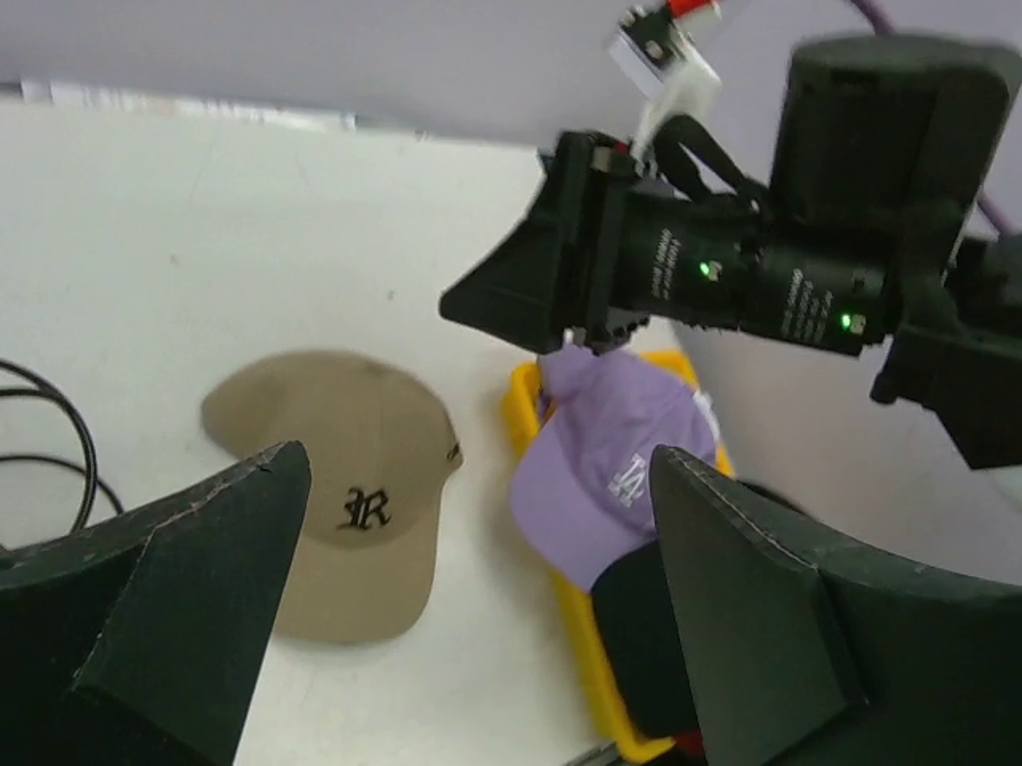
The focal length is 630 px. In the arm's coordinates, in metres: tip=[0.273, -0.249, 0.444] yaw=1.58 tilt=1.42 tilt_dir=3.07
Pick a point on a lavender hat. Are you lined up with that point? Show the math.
Lavender hat: pixel (580, 485)
Where the gripper would land, going straight down: (220, 647)
Offset right in the image ≈ 0.265 m
Offset up in the image ≈ 0.148 m
Image right, in the arm's axes = (cos(yaw), sin(yaw)) = (cos(1.58), sin(1.58)) = (-0.009, 1.000)
Image up, in the arm's axes = (-sin(yaw), cos(yaw)) = (-1.000, -0.009)
Move = offset right × image right + offset up × image up = 0.265 × (-0.009, 1.000) + 0.148 × (-1.000, -0.009) = (-0.150, 0.264) m
Target = tip + move = (0.273, -0.249) + (-0.150, 0.264) = (0.123, 0.015) m
Length of the move = √((-0.150)² + 0.264²) = 0.304 m
Lined up (within 0.02 m)? 0.304 ≥ 0.02, so no
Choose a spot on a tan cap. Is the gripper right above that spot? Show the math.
Tan cap: pixel (374, 430)
Where the gripper would land, going straight down: (220, 647)
Offset right in the image ≈ 0.069 m
Offset up in the image ≈ 0.158 m
Image right, in the arm's axes = (cos(yaw), sin(yaw)) = (cos(1.58), sin(1.58)) = (-0.009, 1.000)
Image up, in the arm's axes = (-sin(yaw), cos(yaw)) = (-1.000, -0.009)
Move = offset right × image right + offset up × image up = 0.069 × (-0.009, 1.000) + 0.158 × (-1.000, -0.009) = (-0.159, 0.068) m
Target = tip + move = (0.273, -0.249) + (-0.159, 0.068) = (0.114, -0.181) m
Length of the move = √((-0.159)² + 0.068²) = 0.173 m
Lined up (within 0.02 m)? 0.173 ≥ 0.02, so no
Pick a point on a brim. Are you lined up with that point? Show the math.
Brim: pixel (572, 533)
Where the gripper would land, going straight down: (220, 647)
Offset right in the image ≈ 0.262 m
Offset up in the image ≈ 0.105 m
Image right, in the arm's axes = (cos(yaw), sin(yaw)) = (cos(1.58), sin(1.58)) = (-0.009, 1.000)
Image up, in the arm's axes = (-sin(yaw), cos(yaw)) = (-1.000, -0.009)
Move = offset right × image right + offset up × image up = 0.262 × (-0.009, 1.000) + 0.105 × (-1.000, -0.009) = (-0.107, 0.261) m
Target = tip + move = (0.273, -0.249) + (-0.107, 0.261) = (0.166, 0.012) m
Length of the move = √((-0.107)² + 0.261²) = 0.282 m
Lined up (within 0.02 m)? 0.282 ≥ 0.02, so no
